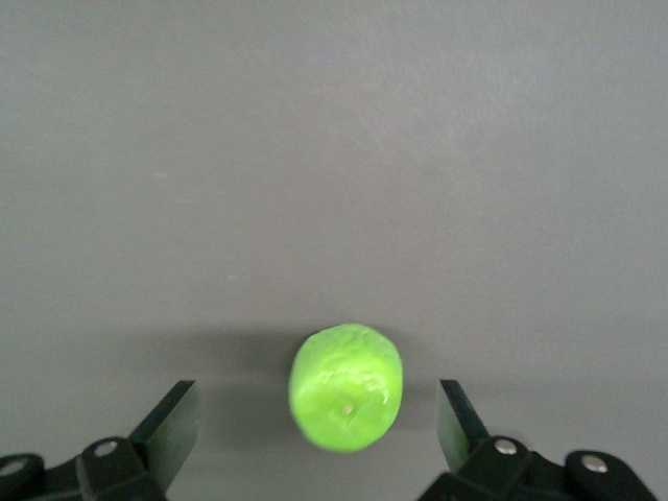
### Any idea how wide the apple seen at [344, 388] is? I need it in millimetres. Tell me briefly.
Looks like 67 millimeters.

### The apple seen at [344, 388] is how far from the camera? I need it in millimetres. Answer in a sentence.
That's 222 millimeters.

